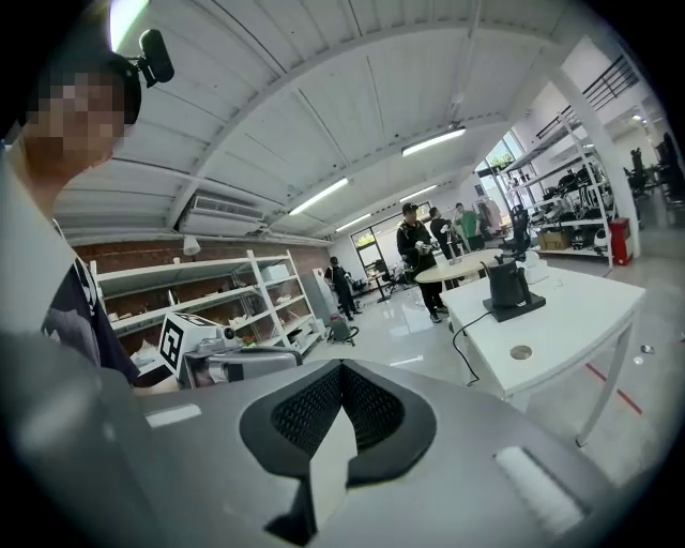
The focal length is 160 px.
Find the depth of the spot at (307,256). Answer: Approximately 4.93 m.
In three-dimensional space, how far apart are the spot at (264,176) and the spot at (307,256)? Answer: Approximately 3.08 m.
Please tell me the depth of the spot at (306,146) as seen from the camera. Answer: Approximately 1.73 m.
Estimate how far from the lens the spot at (264,176) is. Answer: Approximately 1.95 m.
Estimate the camera's range to the spot at (387,225). Answer: Approximately 4.98 m.
